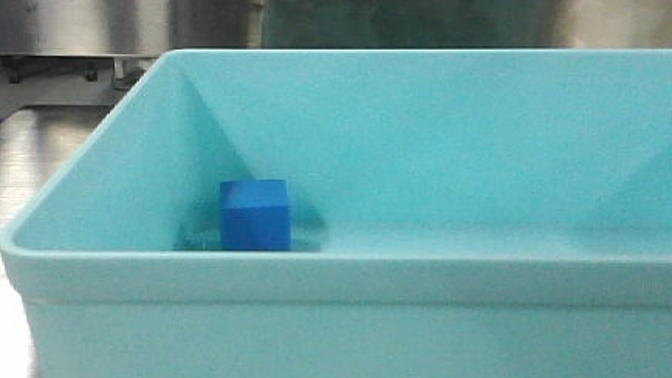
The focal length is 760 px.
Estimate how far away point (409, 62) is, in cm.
40.5
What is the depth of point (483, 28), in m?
0.62
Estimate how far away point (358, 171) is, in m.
0.43
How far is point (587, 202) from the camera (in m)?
0.43
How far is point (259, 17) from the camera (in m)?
0.63
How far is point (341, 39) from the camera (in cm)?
63.0
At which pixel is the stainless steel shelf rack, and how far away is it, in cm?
(14, 20), 63.5 cm
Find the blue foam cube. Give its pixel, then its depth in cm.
(257, 214), 37.7 cm
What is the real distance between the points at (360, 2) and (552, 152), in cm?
26.2
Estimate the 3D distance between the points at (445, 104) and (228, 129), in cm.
11.9
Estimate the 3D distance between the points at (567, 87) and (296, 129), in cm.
14.7
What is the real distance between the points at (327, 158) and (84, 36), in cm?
31.1
